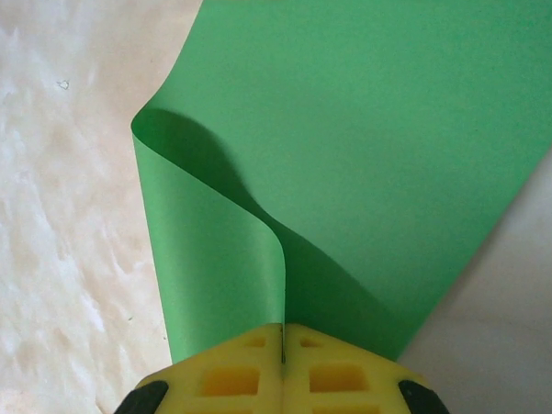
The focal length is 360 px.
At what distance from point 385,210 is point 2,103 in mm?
177

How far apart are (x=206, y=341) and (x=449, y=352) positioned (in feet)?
0.209

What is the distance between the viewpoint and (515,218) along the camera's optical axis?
0.071 metres

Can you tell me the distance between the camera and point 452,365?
7.6 centimetres

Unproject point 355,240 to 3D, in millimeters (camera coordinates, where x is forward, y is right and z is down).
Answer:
(86, 19, 8)

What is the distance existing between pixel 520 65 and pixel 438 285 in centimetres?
4.7

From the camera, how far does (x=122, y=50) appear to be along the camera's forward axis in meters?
0.125

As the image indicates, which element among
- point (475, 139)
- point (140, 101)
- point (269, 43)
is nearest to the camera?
point (475, 139)

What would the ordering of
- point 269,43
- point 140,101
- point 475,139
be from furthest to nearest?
1. point 140,101
2. point 269,43
3. point 475,139

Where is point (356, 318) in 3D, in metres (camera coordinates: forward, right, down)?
(0.084, 0.019, 0.026)

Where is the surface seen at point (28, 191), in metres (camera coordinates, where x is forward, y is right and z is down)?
(0.154, -0.105, -0.007)

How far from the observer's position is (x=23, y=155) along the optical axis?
0.511 ft

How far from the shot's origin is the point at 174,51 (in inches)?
4.46

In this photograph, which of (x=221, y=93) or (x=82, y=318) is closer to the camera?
(x=221, y=93)

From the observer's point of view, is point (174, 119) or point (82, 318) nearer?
point (174, 119)

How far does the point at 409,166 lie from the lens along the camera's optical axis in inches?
3.13

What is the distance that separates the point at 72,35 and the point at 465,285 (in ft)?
0.518

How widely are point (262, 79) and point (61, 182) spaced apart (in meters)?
0.096

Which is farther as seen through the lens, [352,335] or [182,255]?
[182,255]

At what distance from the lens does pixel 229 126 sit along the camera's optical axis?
0.101 meters

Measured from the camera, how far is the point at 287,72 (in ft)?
0.304

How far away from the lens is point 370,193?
0.276ft

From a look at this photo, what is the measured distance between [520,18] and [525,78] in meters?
0.012
